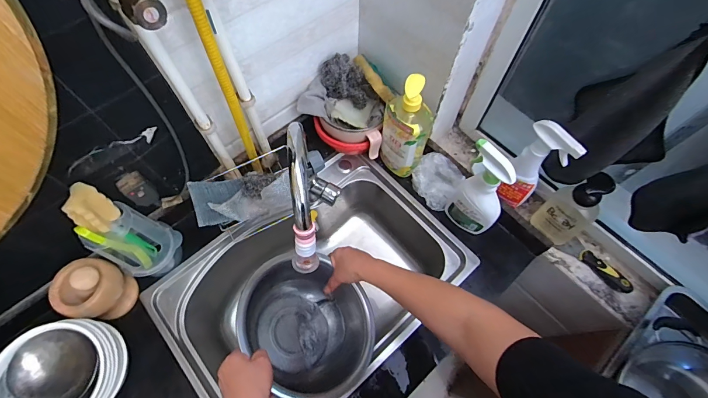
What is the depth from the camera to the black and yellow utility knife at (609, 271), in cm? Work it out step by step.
Edge pixels: (581, 252), (630, 292)
True size parallel to the image plane ≈ 13.3 cm
Apparent size = √((630 − 581)² + (292 − 252)²) = 63 px
Focal length ≈ 340 px
Depth = focal length × true size / apparent size = 340 × 13.3 / 63 = 71.8 cm
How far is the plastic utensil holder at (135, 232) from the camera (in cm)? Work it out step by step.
Edge pixels: (78, 229), (158, 276)
True size parallel to the image plane ≈ 17.4 cm
Apparent size = √((158 − 78)² + (276 − 229)²) = 93 px
Depth = focal length × true size / apparent size = 340 × 17.4 / 93 = 63.6 cm
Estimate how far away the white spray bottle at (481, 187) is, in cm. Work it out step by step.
Edge pixels: (499, 151), (462, 229)
True size parallel to the image plane ≈ 16.9 cm
Apparent size = √((499 − 462)² + (229 − 151)²) = 86 px
Depth = focal length × true size / apparent size = 340 × 16.9 / 86 = 66.8 cm
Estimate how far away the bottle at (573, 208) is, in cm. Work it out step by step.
Edge pixels: (544, 236), (606, 174)
True size parallel to the image plane ≈ 17.3 cm
Apparent size = √((606 − 544)² + (236 − 174)²) = 88 px
Depth = focal length × true size / apparent size = 340 × 17.3 / 88 = 66.8 cm
